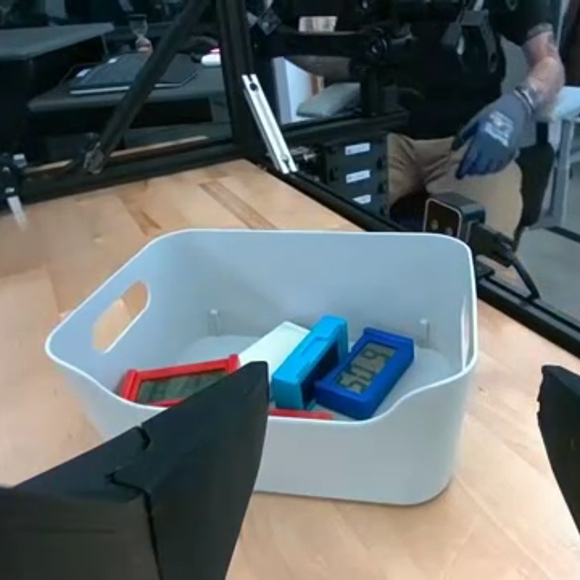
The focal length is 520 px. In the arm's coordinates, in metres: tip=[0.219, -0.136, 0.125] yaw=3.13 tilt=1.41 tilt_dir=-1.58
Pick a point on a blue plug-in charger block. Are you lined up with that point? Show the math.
Blue plug-in charger block: pixel (321, 352)
Going straight down, the gripper lands: below the picture
Error right in the picture ≈ -0.033 m
Error up in the picture ≈ 0.161 m
Picture right, in the arm's axes = (cos(yaw), sin(yaw)) = (cos(3.13), sin(3.13)) = (-1.000, 0.012)
Picture up, in the arm's axes = (-sin(yaw), cos(yaw)) = (-0.012, -1.000)
Move = error right · picture right + error up · picture up = -0.033 · (-1.000, 0.012) + 0.161 · (-0.012, -1.000) = (0.031, -0.161) m
New position = tip + move = (0.219, -0.136) + (0.031, -0.161) = (0.250, -0.297) m
Length of the move = √(0.031² + (-0.161)²) = 0.164 m
Lined up (within 0.02 m)? 0.164 ≥ 0.02, so no
